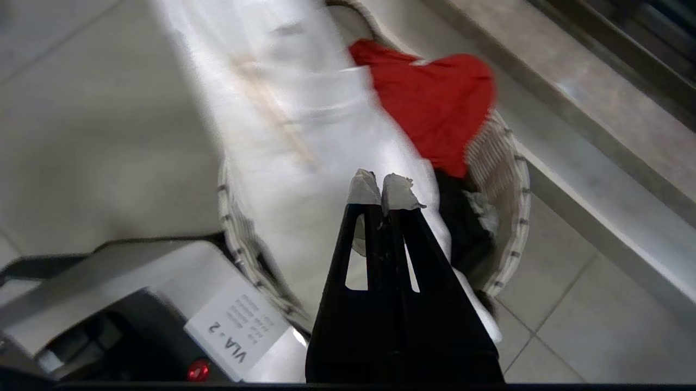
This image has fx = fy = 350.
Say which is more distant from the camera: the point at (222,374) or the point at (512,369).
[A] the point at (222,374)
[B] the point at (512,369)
[B]
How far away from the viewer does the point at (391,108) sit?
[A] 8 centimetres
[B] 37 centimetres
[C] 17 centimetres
[B]
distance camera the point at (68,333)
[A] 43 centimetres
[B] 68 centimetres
[A]
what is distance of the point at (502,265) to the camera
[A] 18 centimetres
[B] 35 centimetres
[B]
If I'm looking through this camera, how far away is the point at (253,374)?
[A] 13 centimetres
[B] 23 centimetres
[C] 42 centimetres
[C]
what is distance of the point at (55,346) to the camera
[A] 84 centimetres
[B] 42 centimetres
[B]
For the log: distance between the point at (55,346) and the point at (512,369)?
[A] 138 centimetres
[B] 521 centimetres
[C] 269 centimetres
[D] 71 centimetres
[D]
